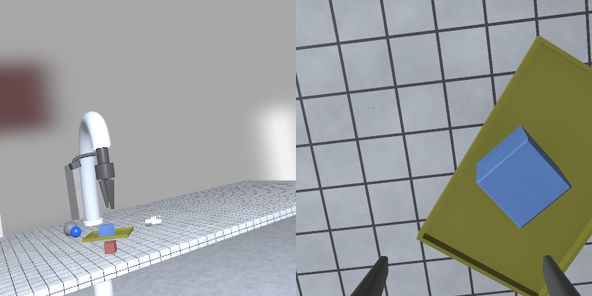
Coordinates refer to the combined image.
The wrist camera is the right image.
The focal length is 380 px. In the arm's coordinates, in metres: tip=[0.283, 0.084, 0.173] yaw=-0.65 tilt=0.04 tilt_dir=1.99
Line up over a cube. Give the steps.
Cube: pixel (521, 178)
Where the gripper would land: (470, 185)
Offset right in the image ~ 0.031 m
Offset up in the image ~ 0.021 m
Image right, in the arm's axes = (cos(yaw), sin(yaw)) = (cos(-0.65), sin(-0.65)) = (0.796, -0.605)
Image up, in the arm's axes = (-sin(yaw), cos(yaw)) = (0.605, 0.796)
Move = offset right * image right + offset up * image up = 0.031 * (0.796, -0.605) + 0.021 * (0.605, 0.796) = (0.037, -0.002) m
Target = tip + move = (0.283, 0.084) + (0.037, -0.002) = (0.320, 0.082) m
Distance to move = sqrt(0.037**2 + (-0.002)**2) = 0.037 m
Lined up before the move (within 0.02 m)? 0.037 >= 0.02, so no
